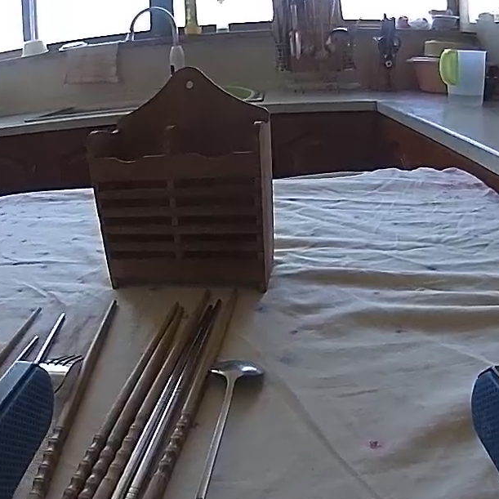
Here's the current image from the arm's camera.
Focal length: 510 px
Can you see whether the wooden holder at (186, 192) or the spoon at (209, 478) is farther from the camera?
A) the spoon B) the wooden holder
B) the wooden holder

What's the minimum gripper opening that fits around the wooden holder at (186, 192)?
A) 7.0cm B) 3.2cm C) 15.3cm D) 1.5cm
C) 15.3cm

